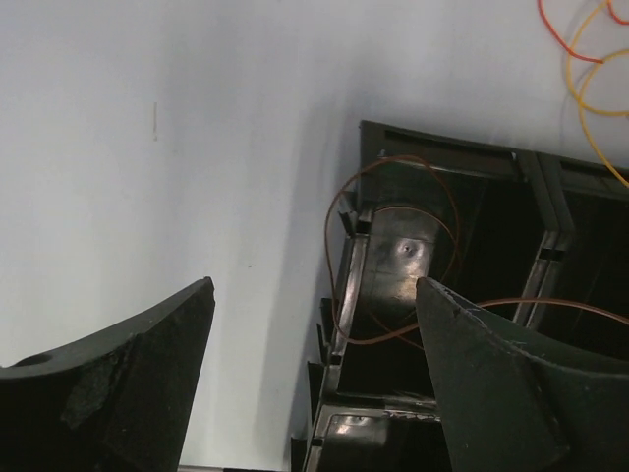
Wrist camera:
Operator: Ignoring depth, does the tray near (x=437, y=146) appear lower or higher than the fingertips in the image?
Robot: higher
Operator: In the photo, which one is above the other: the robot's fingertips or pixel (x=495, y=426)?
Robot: the robot's fingertips
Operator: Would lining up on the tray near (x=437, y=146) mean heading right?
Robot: yes
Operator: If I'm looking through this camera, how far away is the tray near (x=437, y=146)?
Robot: roughly 24.8 centimetres
